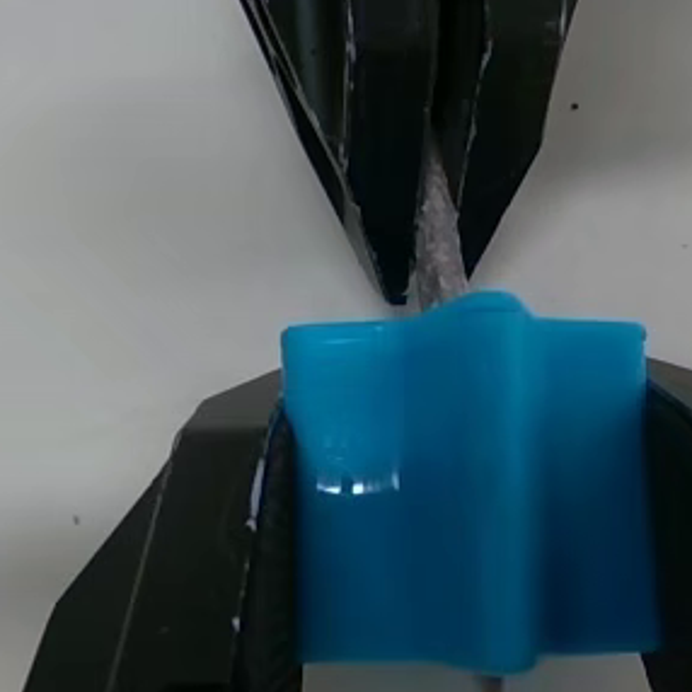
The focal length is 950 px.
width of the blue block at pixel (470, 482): 1.2 inches.
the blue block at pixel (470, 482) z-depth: 3.0 inches.
